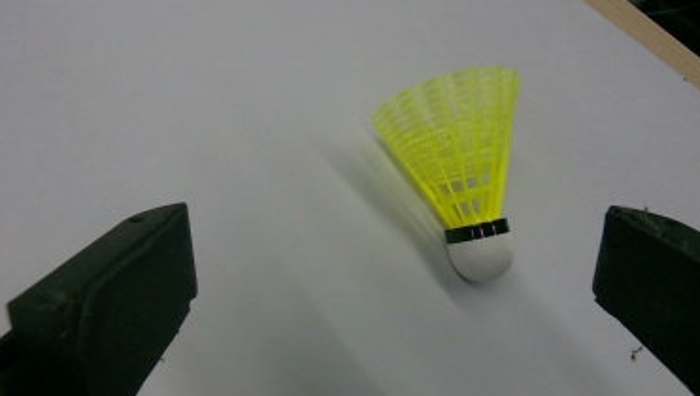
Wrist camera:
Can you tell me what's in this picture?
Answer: A yellow shuttlecock with a pale rounded base lies on a plain light-grey surface between two dark gripper fingers.
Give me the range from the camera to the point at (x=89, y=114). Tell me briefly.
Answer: From the viewpoint of this photo, the point at (x=89, y=114) is 7.1 inches away.
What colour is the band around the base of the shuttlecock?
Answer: Black
